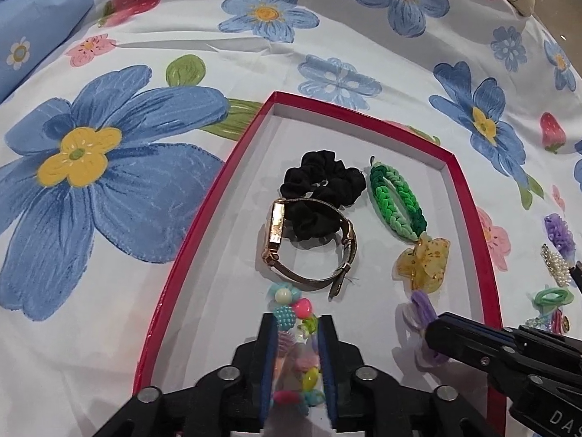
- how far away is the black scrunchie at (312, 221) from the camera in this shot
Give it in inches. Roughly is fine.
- Estimated at 7in.
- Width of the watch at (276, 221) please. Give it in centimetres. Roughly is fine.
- It's about 6cm across.
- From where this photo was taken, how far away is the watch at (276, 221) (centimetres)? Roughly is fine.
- Maybe 16cm.
